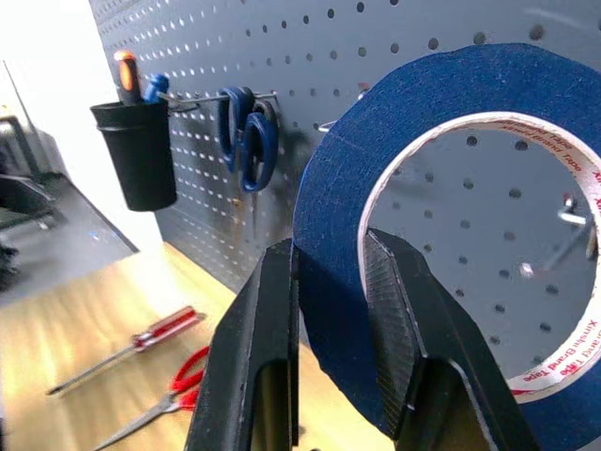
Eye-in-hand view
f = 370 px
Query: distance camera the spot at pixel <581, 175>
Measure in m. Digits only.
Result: 0.106
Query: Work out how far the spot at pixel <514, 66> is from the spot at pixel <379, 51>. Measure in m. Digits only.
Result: 0.144
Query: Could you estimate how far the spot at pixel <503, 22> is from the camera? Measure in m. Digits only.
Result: 0.170
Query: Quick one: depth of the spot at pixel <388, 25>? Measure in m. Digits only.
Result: 0.213
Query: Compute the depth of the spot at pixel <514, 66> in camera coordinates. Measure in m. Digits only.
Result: 0.094
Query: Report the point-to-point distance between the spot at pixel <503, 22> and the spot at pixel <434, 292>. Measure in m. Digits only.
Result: 0.162
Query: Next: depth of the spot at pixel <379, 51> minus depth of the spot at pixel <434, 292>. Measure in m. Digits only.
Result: 0.151
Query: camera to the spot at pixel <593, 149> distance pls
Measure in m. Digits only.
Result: 0.095
